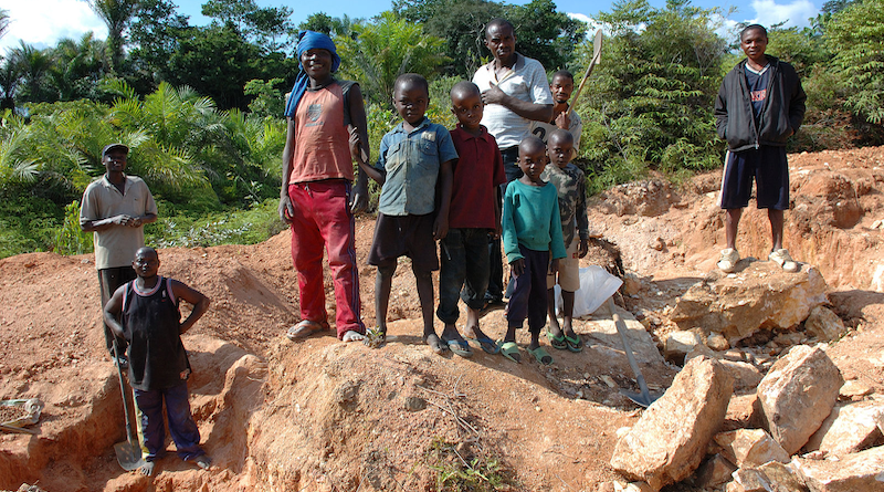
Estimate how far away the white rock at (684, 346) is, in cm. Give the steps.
Opposite edges: (664, 343), (703, 343)
True span ~ 30.3 cm
Apparent span = 703 - 664 = 39 px
Focal length ~ 540 px
Depth = focal length * true span / apparent span = 540 * 30.3 / 39 = 419.5 cm
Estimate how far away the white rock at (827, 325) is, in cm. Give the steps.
Opposite edges: (810, 313), (844, 333)
True span ~ 32.7 cm
Apparent span = sqrt((844 - 810)**2 + (333 - 313)**2) = 39 px
Depth = focal length * true span / apparent span = 540 * 32.7 / 39 = 452.8 cm
